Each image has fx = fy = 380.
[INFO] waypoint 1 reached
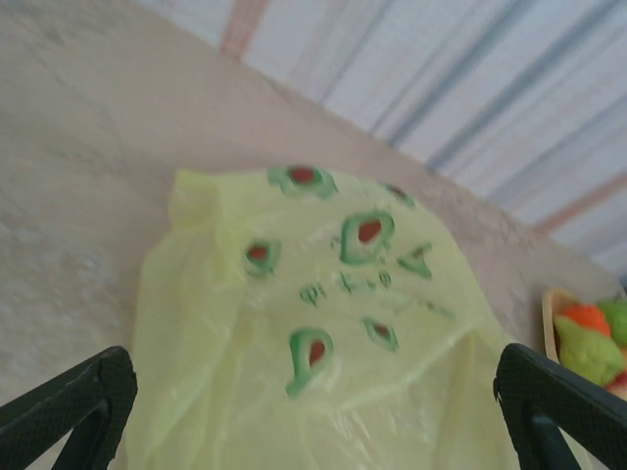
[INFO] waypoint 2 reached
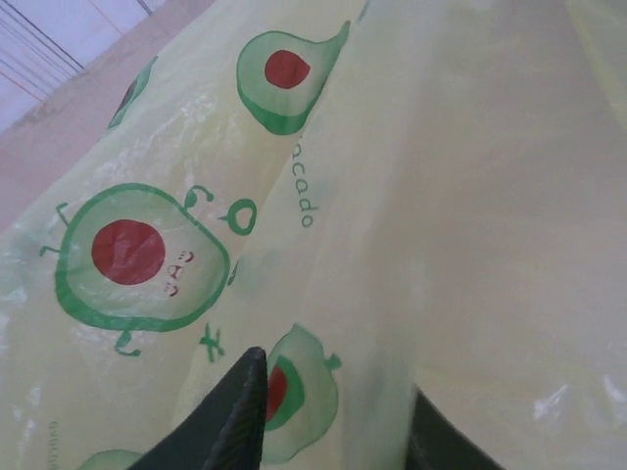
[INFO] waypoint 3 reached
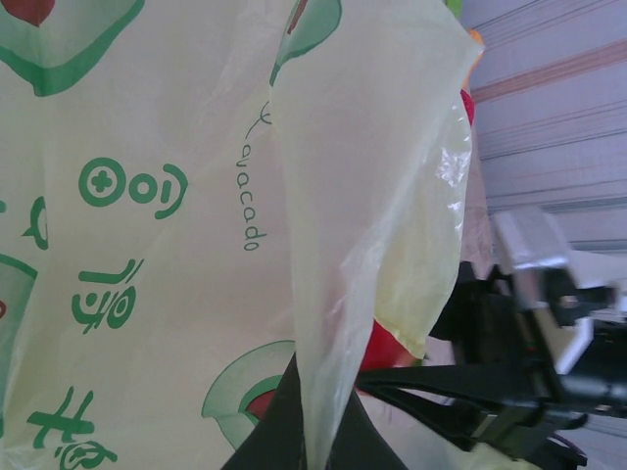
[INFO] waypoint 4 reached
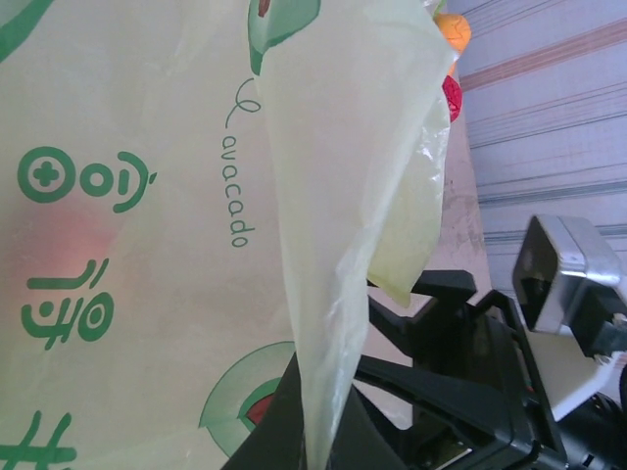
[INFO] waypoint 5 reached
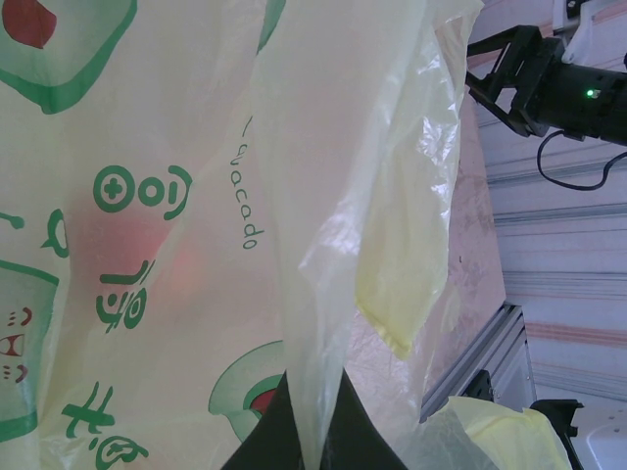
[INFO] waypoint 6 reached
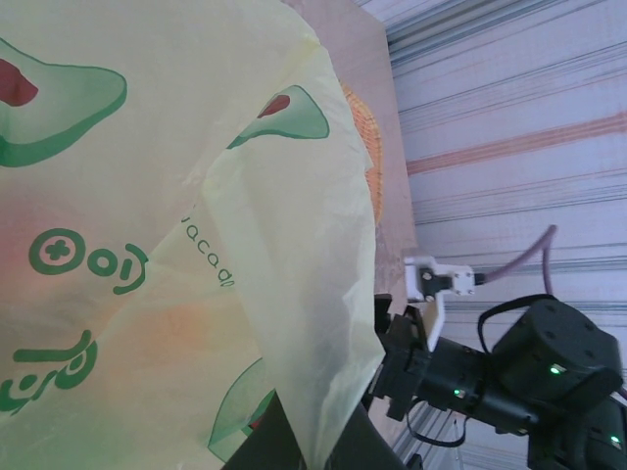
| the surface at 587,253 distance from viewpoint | 0.637m |
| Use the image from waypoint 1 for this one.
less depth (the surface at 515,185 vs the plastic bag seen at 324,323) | The plastic bag seen at 324,323 |
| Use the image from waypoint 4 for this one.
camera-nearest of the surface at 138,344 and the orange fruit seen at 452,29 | The surface at 138,344 |
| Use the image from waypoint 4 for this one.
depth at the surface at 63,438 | 0.204m |
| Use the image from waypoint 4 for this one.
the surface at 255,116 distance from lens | 0.311m |
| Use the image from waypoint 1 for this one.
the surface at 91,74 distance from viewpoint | 0.372m |
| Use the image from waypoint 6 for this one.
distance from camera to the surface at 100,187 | 0.267m |
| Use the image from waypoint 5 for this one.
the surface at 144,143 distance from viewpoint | 0.247m |
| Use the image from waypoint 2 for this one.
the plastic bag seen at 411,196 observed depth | 0.212m |
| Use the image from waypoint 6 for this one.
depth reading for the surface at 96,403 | 0.235m |
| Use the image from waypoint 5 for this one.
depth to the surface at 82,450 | 0.213m |
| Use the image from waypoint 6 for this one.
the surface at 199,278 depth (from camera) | 0.285m |
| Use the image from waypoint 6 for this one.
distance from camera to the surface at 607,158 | 0.605m |
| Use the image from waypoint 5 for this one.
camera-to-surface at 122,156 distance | 0.237m |
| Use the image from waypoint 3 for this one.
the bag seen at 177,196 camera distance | 0.259m |
